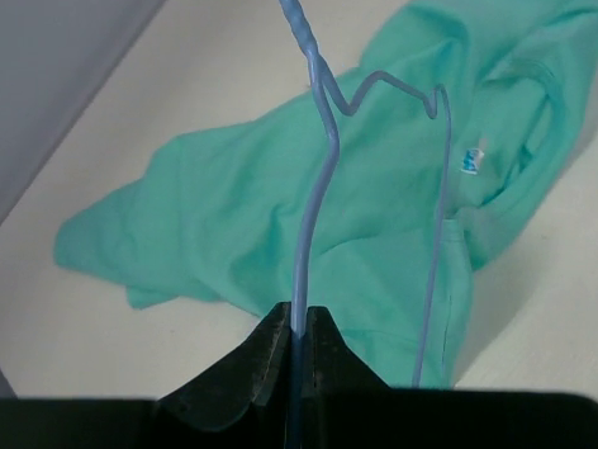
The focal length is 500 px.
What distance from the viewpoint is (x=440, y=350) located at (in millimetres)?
359

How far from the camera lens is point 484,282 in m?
0.394

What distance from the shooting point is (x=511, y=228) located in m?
0.392

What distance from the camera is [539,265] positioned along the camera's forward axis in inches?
14.99

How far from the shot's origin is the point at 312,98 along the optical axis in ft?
1.599

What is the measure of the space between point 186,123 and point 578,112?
39.3 cm

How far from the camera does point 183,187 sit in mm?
505

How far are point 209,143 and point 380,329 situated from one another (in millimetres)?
253

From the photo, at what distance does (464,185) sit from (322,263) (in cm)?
13.9

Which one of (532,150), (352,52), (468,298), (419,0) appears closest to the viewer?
(468,298)

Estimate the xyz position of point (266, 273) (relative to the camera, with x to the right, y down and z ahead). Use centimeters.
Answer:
(-2.9, 4.5, 45.0)

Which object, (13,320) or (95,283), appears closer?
(95,283)

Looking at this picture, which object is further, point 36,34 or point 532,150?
point 36,34

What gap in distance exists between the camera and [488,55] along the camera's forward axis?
39.5 cm

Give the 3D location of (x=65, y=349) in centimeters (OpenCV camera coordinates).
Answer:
(-26.3, 14.1, 55.6)

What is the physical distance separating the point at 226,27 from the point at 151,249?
26.9 centimetres

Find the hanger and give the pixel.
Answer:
[294,12]

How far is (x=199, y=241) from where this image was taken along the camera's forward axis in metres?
0.450
